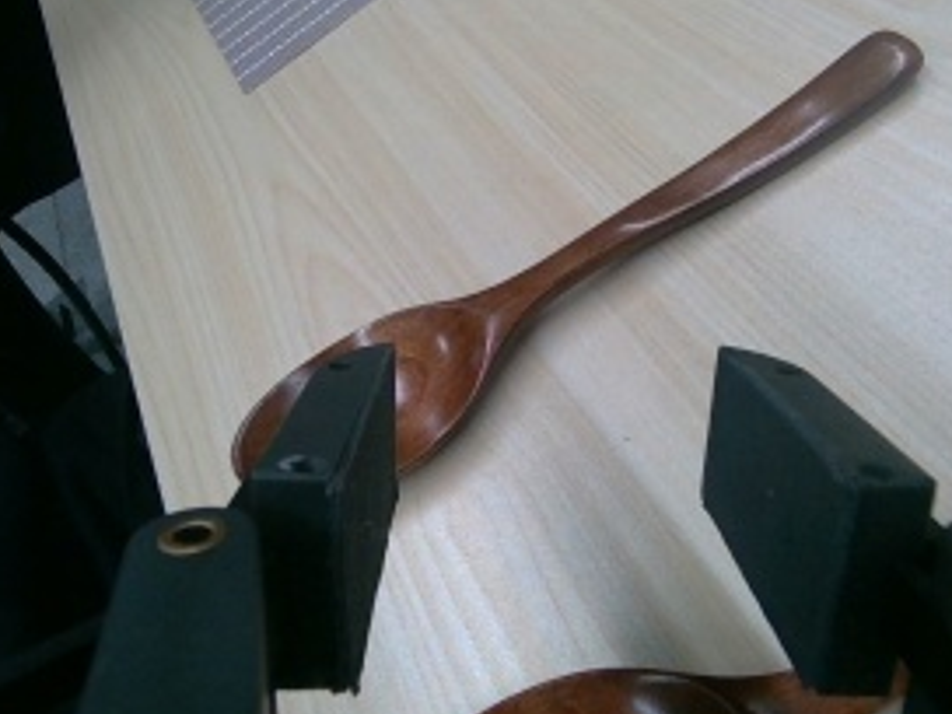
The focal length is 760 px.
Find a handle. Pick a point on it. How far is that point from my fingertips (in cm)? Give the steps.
Where the fingertips would meet: pixel (538, 390), depth ≈ 11.2 cm
Handle: pixel (848, 92), depth ≈ 17.3 cm
Forward = object depth − fingertip depth = 17.3 − 11.2 = 6.1 cm
Right of the fingertips ≈ 7.6 cm
Down from the fingertips ≈ -6.4 cm
Straight-line distance = √(forward² + right² + down²) = √(6.1² + 7.6² + (-6.4)²) = 11.7 cm
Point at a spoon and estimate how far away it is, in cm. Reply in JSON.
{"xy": [449, 337], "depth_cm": 17.7}
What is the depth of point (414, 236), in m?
0.216
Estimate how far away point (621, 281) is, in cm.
18.1
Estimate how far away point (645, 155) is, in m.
0.196
